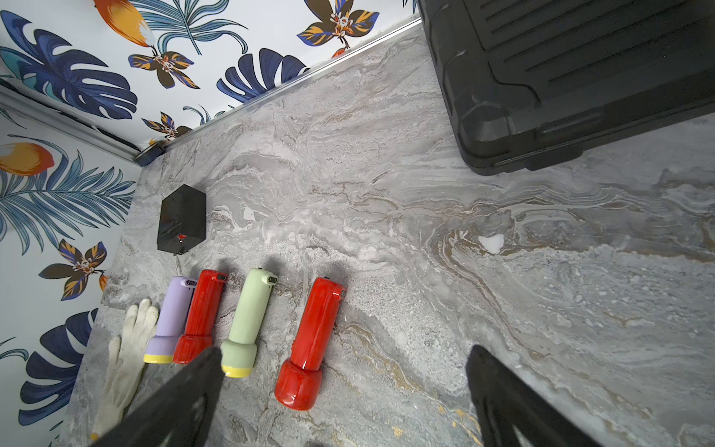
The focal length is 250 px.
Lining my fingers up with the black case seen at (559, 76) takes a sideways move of 15.5 cm right.
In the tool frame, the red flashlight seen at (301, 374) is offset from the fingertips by 4.7 cm left, 15.9 cm down and 10.0 cm forward.
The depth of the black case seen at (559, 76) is 18.4 cm.
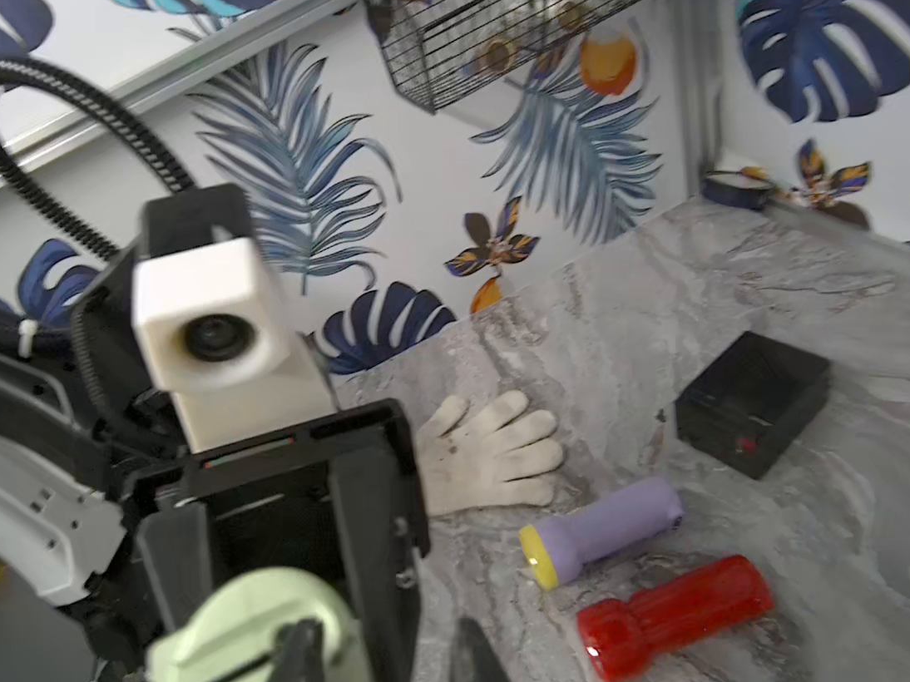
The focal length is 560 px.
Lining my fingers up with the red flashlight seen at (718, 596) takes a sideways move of 21.2 cm right.
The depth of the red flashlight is 36.5 cm.
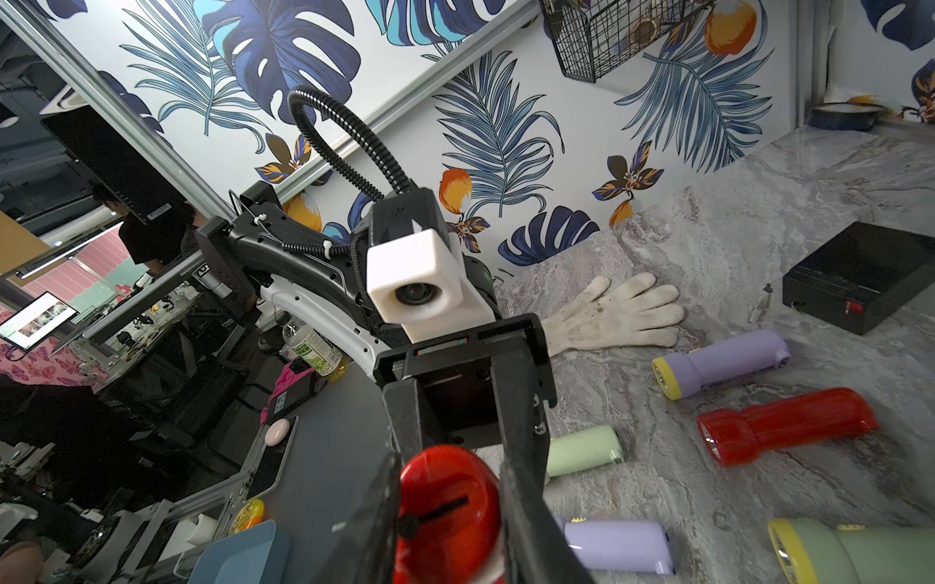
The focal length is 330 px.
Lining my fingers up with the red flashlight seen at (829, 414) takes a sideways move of 32.6 cm right.
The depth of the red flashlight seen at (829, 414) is 28.4 cm.
